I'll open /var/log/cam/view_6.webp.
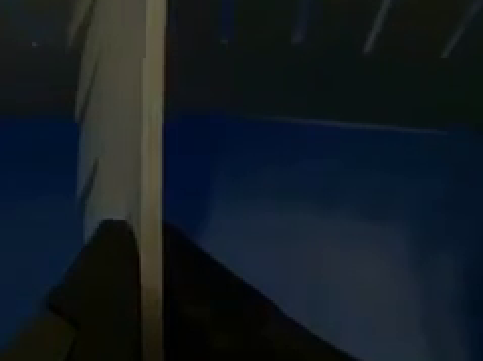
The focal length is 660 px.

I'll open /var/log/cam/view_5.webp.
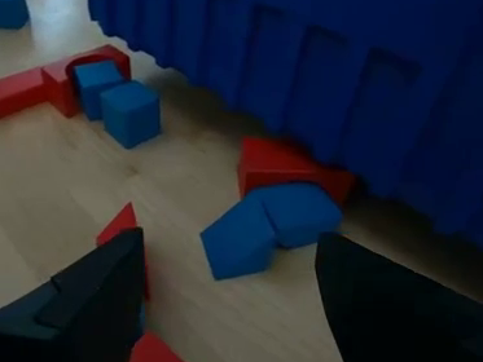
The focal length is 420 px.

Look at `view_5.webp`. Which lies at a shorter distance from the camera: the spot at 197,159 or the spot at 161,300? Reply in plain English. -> The spot at 161,300 is nearer.
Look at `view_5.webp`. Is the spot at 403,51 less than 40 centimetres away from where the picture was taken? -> Yes
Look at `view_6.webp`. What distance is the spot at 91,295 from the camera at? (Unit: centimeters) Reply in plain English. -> 7.6 centimetres from the camera.
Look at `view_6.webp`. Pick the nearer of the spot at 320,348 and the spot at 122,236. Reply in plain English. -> The spot at 320,348, by the look of it.
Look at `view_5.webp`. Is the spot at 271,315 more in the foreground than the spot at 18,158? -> Yes
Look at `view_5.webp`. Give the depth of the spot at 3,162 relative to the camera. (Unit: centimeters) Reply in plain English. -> I'd estimate 25.7 centimetres.
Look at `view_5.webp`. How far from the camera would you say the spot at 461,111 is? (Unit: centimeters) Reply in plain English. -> 16.6 centimetres.
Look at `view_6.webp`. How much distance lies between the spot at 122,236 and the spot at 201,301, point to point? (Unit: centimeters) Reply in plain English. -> Approximately 2.2 centimetres.
